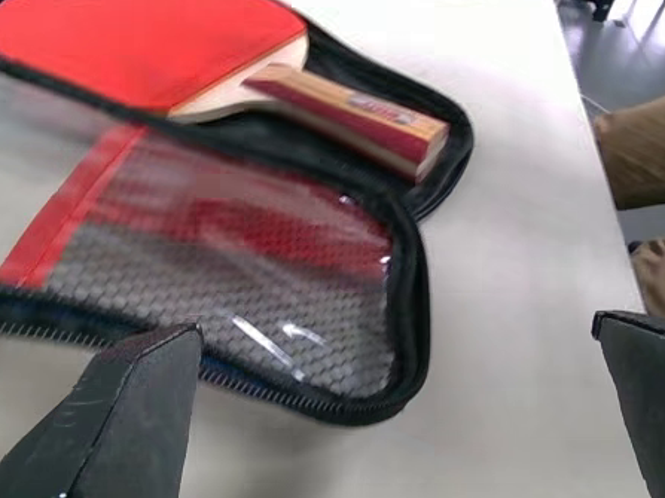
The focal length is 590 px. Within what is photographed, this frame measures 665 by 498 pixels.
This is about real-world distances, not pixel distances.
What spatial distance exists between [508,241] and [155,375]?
0.20m

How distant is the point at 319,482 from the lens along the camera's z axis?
16.2 cm

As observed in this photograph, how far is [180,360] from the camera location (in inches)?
3.74

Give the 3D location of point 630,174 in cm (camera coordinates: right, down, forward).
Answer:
(43.5, -10.9, 84.9)

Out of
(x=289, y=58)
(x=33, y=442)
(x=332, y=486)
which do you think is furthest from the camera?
(x=289, y=58)

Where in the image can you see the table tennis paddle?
(146, 31)

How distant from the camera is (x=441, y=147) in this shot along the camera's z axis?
0.29 meters

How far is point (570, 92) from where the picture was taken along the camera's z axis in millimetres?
351

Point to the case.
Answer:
[353, 357]

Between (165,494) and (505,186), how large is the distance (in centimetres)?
23.5

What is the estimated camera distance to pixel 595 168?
29.9cm

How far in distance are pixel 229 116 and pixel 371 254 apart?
0.361 feet

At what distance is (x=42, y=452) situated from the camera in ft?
0.20

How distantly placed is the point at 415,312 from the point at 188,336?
121mm

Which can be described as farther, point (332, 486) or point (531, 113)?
point (531, 113)

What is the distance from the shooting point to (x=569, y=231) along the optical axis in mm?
262

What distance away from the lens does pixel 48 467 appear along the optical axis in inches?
2.38

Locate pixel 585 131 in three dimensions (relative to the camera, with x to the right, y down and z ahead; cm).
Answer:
(13.9, -6.5, 32.1)

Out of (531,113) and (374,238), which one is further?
(531,113)
